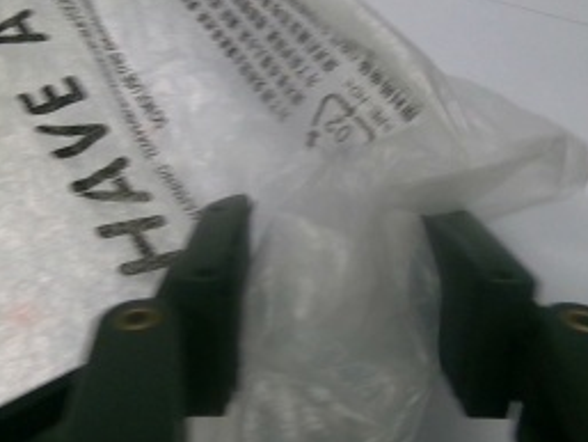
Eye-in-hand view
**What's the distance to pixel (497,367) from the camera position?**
7.3 centimetres

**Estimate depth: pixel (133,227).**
9.5 centimetres

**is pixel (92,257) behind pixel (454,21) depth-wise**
no

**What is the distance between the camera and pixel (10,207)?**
9.6 centimetres

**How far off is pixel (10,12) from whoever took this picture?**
11.9 centimetres

